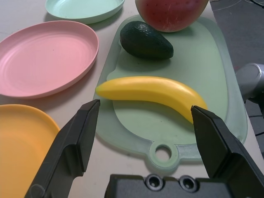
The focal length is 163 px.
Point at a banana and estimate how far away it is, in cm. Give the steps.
Location: (154, 91)
Endpoints: (109, 80), (207, 108)
Size in the image = √((207 - 109)² + (108 - 80)²) = 102 px
Actual size ≈ 12.4 cm
Distance from the camera = focal length × actual size / size in the image = 163 × 12.4 / 102 = 19.8 cm
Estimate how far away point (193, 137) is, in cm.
18.8
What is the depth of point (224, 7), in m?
1.798
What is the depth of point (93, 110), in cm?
10.8
